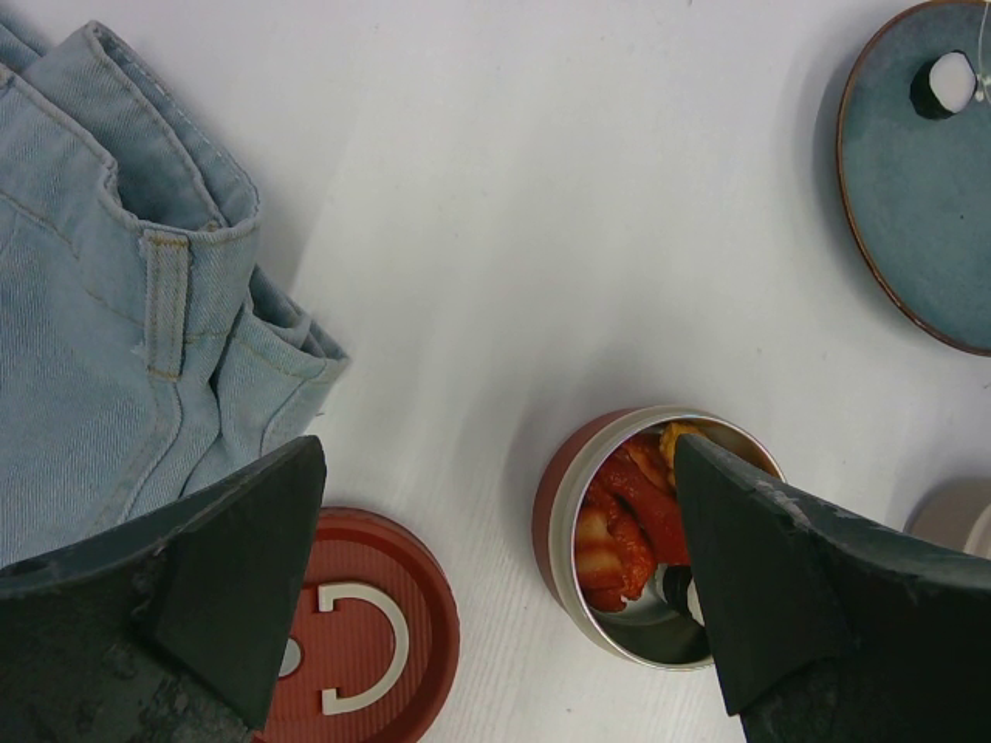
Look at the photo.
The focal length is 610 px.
Measure the gap from the fingertips to the blue plate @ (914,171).
(1) 82 cm (2) 54 cm (3) 35 cm
3
What depth would a depth sensor at the camera report for the red lid?
(1) 8 cm (2) 26 cm (3) 4 cm (4) 14 cm
2
Where is the red lid left-right relative to the gripper fingers, and how far?
(1) left: 5 cm (2) right: 5 cm
1
